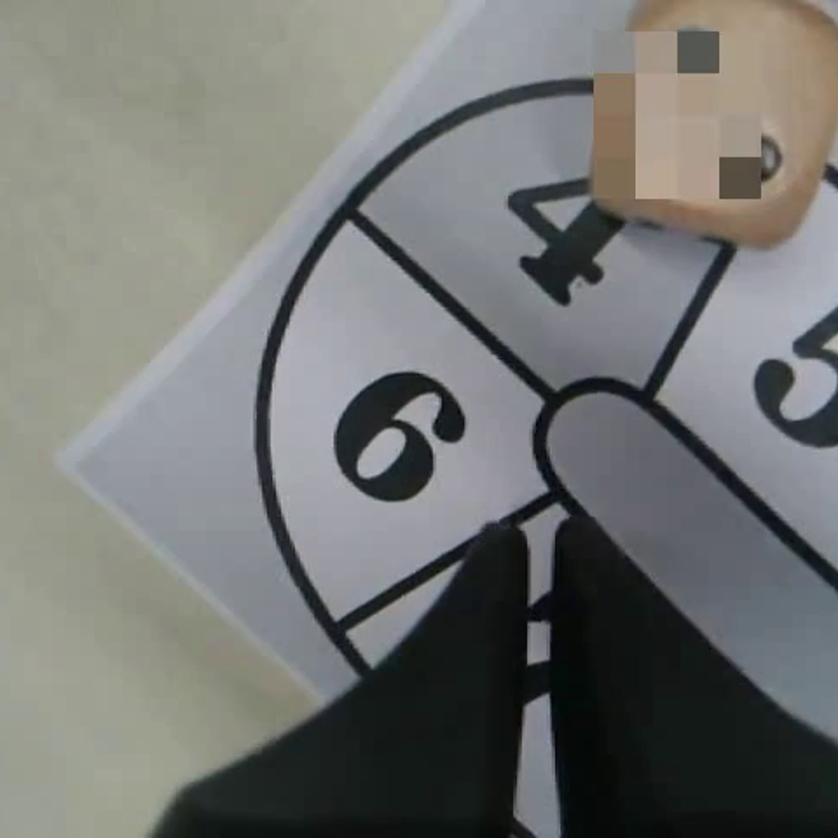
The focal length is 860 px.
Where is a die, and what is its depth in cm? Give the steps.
Location: (720, 95)
Endpoints: (596, 82), (836, 137)
Apparent size = sqrt((836 - 596)^2 + (137 - 82)^2) = 246 px
Actual size: about 3.1 cm
Distance from the camera = focal length * actual size / apparent size = 860 * 3.1 / 246 = 10.8 cm
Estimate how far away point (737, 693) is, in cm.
7.3
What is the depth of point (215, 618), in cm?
15.8
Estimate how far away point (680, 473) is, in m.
0.14
